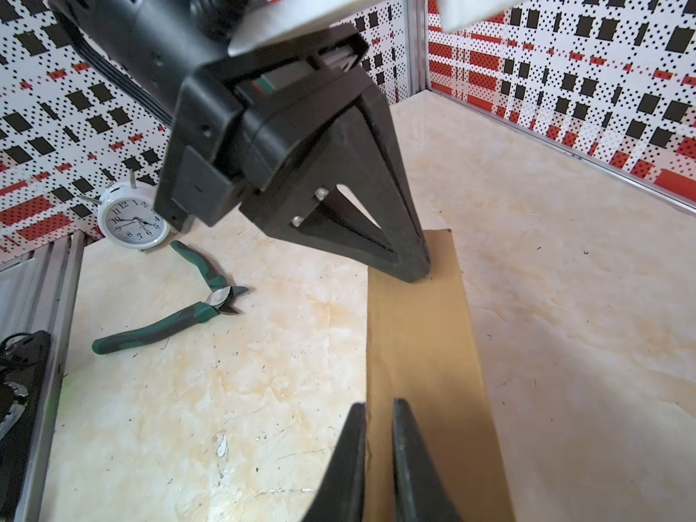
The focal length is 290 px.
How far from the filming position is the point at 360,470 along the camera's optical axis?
6.8cm

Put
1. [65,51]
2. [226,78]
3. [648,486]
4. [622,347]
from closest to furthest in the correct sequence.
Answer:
[226,78]
[648,486]
[622,347]
[65,51]

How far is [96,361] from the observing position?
0.376m

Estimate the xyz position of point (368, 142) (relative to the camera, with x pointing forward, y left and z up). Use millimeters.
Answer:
(109, -8, 42)

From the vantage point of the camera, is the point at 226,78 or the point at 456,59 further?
the point at 456,59

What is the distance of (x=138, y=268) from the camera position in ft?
1.523

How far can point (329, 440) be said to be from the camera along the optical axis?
0.261m

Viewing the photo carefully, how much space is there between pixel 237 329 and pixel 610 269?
41.9 centimetres

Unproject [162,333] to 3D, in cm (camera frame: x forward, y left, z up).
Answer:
(36.4, 21.3, -7.9)

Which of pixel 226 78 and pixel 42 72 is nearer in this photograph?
pixel 226 78

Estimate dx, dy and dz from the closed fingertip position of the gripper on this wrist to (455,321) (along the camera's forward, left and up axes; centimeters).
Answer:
(3.8, -4.2, 2.2)

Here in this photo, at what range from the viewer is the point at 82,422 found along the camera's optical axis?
1.086 ft

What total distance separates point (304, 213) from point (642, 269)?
0.362m

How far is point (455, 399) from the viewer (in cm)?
11.3

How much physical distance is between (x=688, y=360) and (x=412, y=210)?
0.295m

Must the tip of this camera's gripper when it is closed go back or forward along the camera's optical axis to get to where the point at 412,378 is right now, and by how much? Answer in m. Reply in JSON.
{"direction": "forward", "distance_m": 0.025}

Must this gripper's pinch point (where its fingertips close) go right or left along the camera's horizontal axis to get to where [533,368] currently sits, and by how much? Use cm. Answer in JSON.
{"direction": "right", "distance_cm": 16.1}

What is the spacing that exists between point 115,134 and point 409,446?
62.8cm

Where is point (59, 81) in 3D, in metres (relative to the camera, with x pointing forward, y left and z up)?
(0.446, 0.401, 0.237)

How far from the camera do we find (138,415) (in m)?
0.320

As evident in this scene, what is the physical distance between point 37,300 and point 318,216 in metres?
0.543

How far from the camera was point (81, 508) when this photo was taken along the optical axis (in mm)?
281

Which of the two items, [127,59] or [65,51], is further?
[65,51]

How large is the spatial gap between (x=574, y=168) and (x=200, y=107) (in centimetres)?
48.5

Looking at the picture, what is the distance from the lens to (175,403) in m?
0.319

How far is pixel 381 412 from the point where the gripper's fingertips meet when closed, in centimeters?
1.9

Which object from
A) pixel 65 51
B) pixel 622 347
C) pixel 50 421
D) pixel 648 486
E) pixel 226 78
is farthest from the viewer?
pixel 65 51
